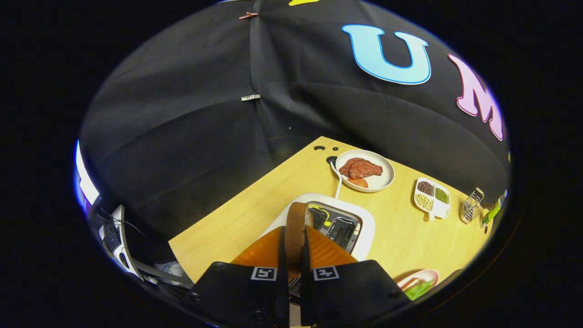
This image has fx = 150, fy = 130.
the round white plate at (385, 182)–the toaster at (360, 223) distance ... 0.328 m
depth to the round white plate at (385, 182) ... 0.413 m
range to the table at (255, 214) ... 0.348 m
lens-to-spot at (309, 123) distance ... 0.708 m
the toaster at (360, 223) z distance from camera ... 0.159 m
